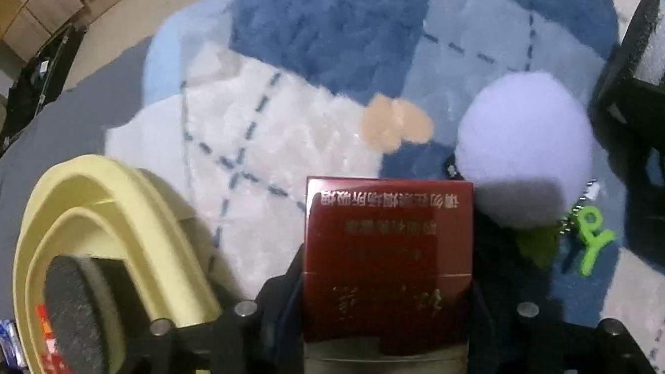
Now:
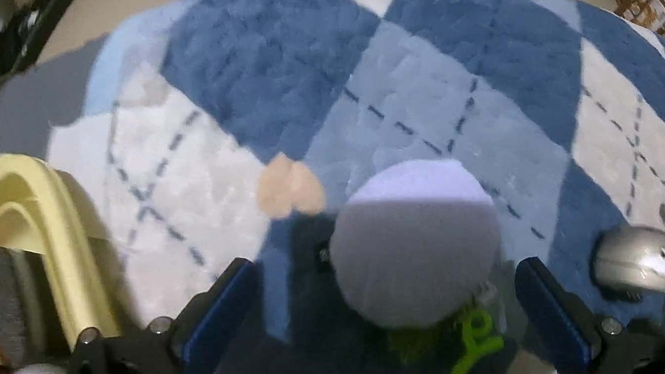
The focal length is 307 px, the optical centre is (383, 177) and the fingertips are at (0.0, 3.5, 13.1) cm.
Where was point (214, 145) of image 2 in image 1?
[306, 99]
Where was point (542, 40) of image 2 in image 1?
out of view
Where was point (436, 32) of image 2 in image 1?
out of view
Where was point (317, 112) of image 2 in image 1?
[402, 55]
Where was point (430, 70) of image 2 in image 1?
[492, 10]
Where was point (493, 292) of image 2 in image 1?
[597, 187]
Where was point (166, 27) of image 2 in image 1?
[221, 9]
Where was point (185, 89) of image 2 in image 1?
[261, 56]
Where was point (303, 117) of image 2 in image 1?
[390, 60]
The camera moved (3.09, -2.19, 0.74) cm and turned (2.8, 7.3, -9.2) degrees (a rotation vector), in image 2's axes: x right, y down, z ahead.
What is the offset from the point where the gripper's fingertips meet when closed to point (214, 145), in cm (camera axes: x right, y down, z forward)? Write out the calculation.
Match in image 1: (306, 99)
Lens distortion: too large to triangulate
Estimated depth ~ 12.5 cm
Right of the camera ~ -7.8 cm
Down from the camera ~ -1.5 cm
Offset = (right, down, depth) - fingertips = (-7.8, -1.5, 12.5) - (0.0, 3.5, 13.1) = (-7.8, -5.0, -0.6) cm
Between the fingers? no
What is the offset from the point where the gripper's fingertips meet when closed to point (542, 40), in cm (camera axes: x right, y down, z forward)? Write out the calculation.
Match in image 1: out of view, so can't triangulate
Estimated depth ~ 16.6 cm
Right of the camera ~ 10.3 cm
Down from the camera ~ -8.9 cm
Offset = (right, down, depth) - fingertips = (10.3, -8.9, 16.6) - (0.0, 3.5, 13.1) = (10.3, -12.4, 3.5) cm
Between the fingers? no
